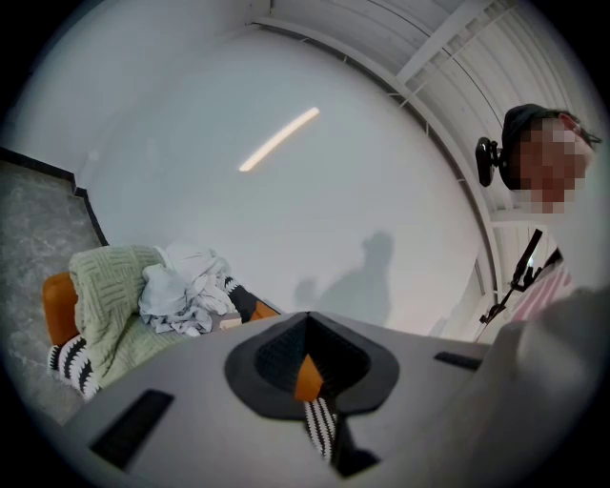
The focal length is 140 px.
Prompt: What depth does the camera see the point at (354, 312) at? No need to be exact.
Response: 81 centimetres.

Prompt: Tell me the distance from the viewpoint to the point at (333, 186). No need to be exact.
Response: 77 centimetres.

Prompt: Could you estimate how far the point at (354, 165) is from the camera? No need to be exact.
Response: 79 centimetres.

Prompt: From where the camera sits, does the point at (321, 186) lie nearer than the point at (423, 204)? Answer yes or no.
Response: Yes.

